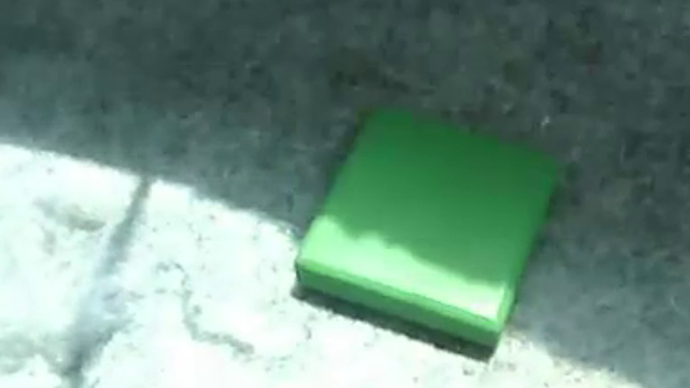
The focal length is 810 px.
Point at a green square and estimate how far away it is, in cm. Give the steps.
Location: (421, 237)
Endpoints: (332, 190), (528, 254)
Apparent size = √((528 - 332)² + (254 - 190)²) = 206 px
Real size ≈ 3.5 cm
Distance = focal length × real size / apparent size = 810 × 3.5 / 206 = 13.8 cm
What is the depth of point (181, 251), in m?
0.141
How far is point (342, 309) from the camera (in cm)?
13.7
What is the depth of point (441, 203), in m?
0.138
